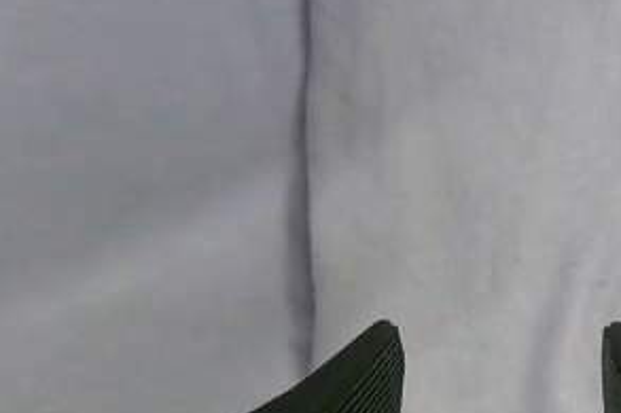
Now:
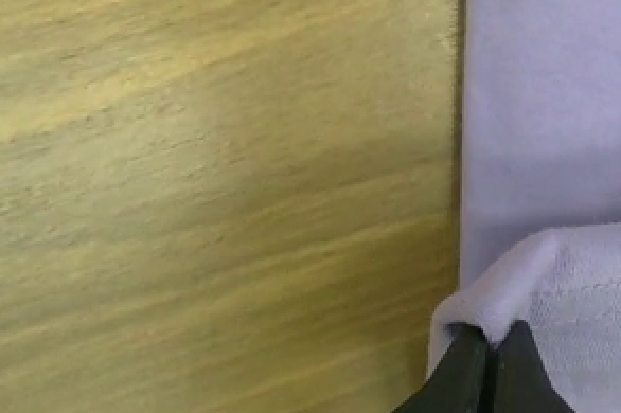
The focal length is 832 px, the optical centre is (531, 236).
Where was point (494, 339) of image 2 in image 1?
on the gripper
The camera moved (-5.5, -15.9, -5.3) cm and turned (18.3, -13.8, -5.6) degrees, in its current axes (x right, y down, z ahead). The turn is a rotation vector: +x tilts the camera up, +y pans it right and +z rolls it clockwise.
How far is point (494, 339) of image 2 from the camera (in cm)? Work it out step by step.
In image 1: it moves with the camera, so can't triangulate
Depth: about 13.5 cm
